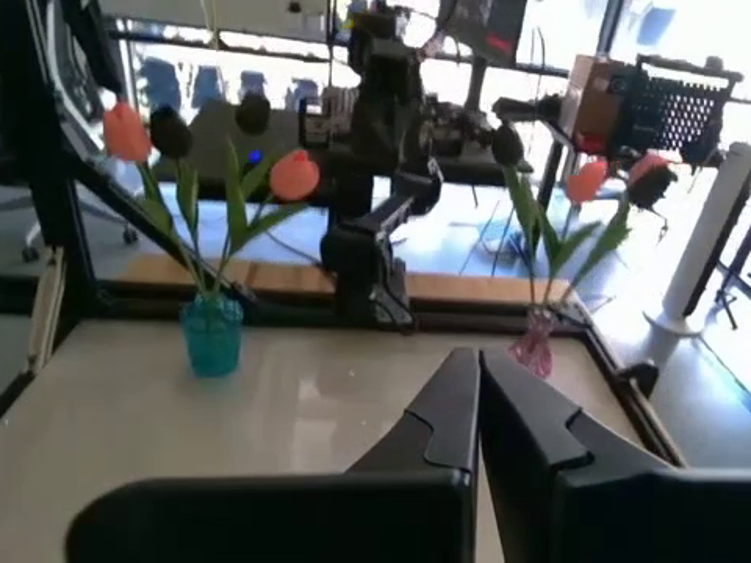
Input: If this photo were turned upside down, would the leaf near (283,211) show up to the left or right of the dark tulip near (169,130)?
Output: Left
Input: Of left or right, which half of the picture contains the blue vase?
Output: Left
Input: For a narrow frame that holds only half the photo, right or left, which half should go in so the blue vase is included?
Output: Left
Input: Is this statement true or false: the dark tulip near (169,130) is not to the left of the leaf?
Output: False
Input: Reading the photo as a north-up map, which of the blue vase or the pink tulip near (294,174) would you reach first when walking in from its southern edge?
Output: The blue vase
